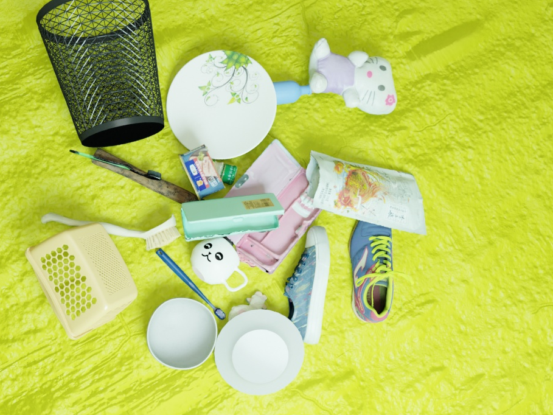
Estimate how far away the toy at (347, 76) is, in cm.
119.2
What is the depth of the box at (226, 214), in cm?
104.5
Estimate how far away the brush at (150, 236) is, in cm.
109.0
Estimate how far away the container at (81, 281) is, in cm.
103.0
